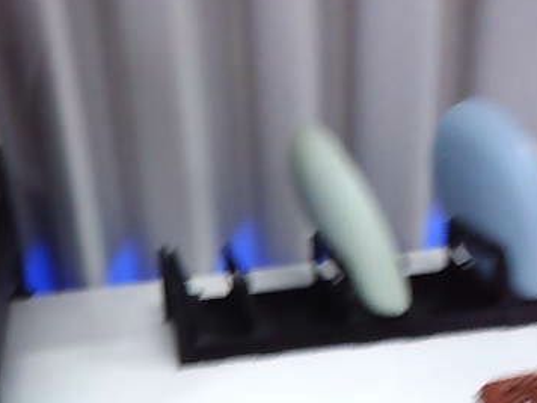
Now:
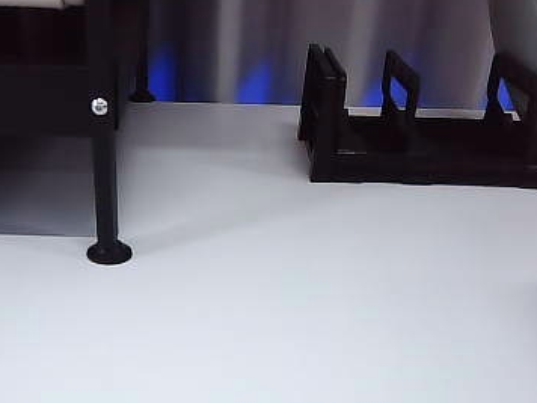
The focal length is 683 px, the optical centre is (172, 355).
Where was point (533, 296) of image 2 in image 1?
out of view
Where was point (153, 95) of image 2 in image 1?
[33, 286]
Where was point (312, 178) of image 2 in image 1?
[181, 360]
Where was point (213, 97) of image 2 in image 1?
[87, 280]
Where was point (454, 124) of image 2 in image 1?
[289, 294]
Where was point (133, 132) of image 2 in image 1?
[18, 336]
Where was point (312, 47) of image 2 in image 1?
[162, 250]
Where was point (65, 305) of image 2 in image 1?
out of view
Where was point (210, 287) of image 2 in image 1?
out of view
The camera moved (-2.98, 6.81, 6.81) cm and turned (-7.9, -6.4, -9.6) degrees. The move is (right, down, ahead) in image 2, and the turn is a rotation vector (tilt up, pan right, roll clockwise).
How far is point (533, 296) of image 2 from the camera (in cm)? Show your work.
Match in image 1: out of view, so can't triangulate
Depth ≈ 39.5 cm
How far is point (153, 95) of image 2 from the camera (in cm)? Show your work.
Match in image 1: (33, 286)
Lens distortion: small
Without the rotation = (33, 286) rotated by (7.9, 6.4, 9.6) degrees = (130, 175)
Parallax in y = 175 - 95 = 80 px
Pixels from centre = 175 - 355 = -180 px
Depth = (focal length × move down - pixels from centre × move ahead) / parallax = (683 × 6.81 - (-180) × 6.81) / 80 = (4651.23 - (-1225.8)) / 80 = 5877.03 / 80 = 73.5 cm
